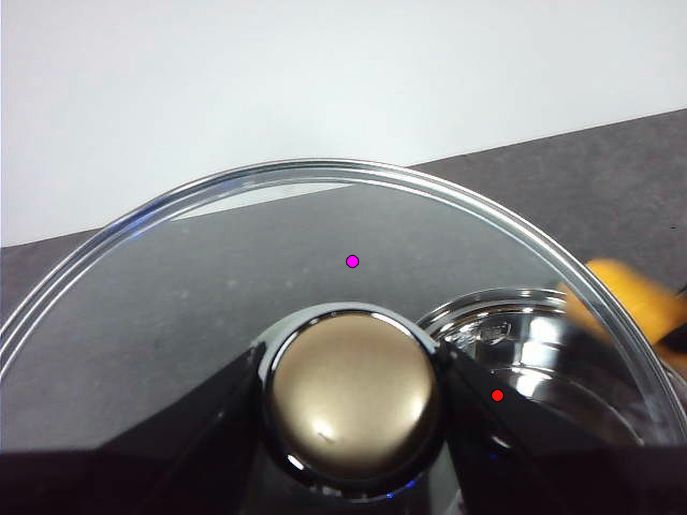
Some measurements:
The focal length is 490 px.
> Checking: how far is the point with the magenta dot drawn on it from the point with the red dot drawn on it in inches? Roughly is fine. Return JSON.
{"estimate_in": 23}
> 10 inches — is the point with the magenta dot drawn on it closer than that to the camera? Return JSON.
{"estimate": false}
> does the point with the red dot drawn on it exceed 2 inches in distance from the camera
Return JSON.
{"estimate": true}
